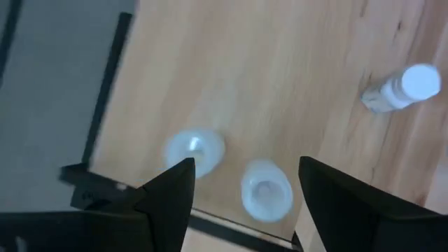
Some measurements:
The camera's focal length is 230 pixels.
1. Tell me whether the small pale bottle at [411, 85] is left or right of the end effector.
right
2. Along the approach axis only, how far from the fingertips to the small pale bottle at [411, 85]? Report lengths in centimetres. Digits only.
15.0
